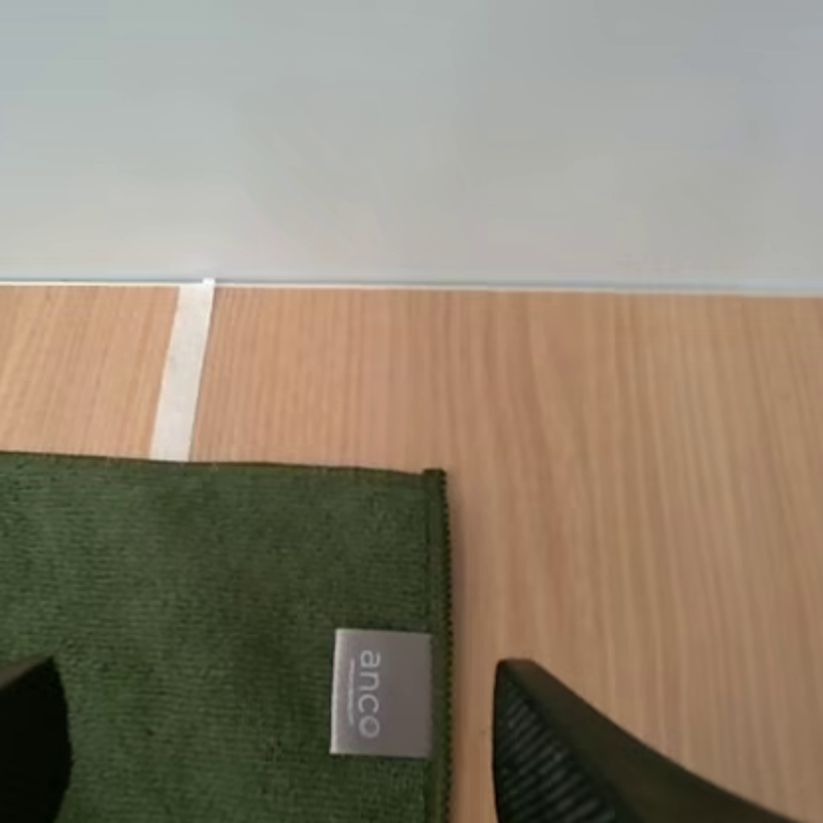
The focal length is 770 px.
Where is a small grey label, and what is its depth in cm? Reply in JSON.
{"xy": [381, 691], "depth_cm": 20.1}
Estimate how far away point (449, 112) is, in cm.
18.7
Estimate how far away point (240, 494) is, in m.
0.224
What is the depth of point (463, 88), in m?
0.180
